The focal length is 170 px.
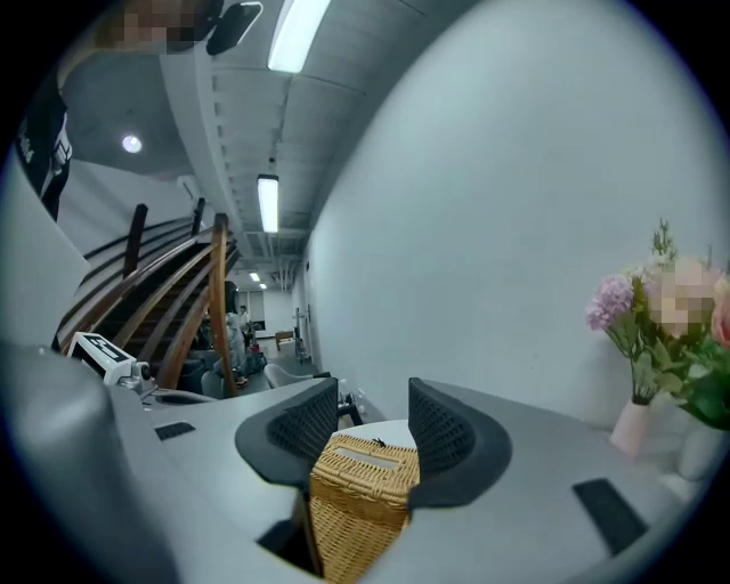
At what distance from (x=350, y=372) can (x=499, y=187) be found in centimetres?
140.4

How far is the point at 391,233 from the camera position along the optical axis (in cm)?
75.5

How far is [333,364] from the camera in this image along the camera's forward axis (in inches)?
71.09

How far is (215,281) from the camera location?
176.7 centimetres

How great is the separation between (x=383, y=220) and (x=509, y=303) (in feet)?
2.139

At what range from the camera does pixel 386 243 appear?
79.9 cm

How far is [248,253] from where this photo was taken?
3684mm

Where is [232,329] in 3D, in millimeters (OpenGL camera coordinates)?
(-2150, -562, -2291)

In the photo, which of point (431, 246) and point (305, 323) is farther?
point (305, 323)

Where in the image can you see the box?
(353, 491)

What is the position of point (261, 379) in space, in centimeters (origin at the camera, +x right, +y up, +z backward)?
(-181.4, -145.8, -249.6)

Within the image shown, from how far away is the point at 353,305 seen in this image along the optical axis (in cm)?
119.8

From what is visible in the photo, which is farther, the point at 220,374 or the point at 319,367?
the point at 319,367

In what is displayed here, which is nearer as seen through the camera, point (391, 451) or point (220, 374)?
point (391, 451)

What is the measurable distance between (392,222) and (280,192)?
229.3 centimetres

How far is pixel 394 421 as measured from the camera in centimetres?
36.3

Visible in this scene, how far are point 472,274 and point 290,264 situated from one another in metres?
4.422

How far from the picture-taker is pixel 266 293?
4123 mm
